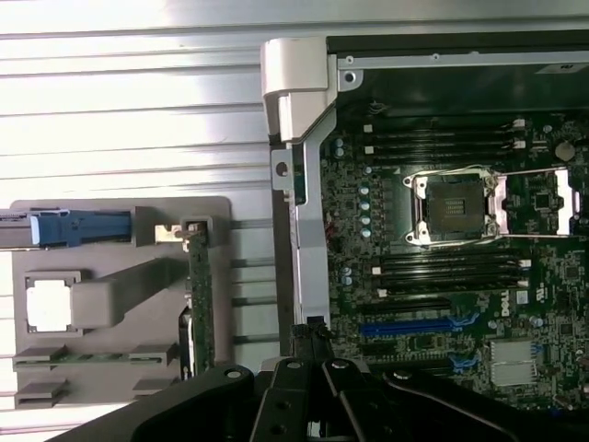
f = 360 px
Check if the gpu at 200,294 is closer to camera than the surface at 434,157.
Yes

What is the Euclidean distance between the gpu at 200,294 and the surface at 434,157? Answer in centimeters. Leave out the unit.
25.7

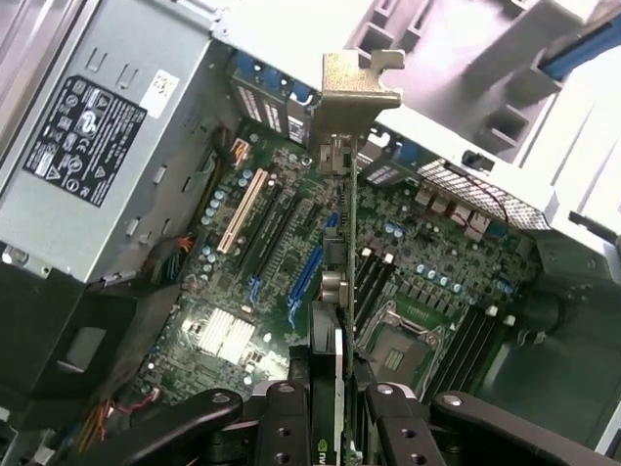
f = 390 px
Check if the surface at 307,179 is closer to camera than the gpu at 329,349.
No

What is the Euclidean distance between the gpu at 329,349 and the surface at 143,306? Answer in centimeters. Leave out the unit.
18.8

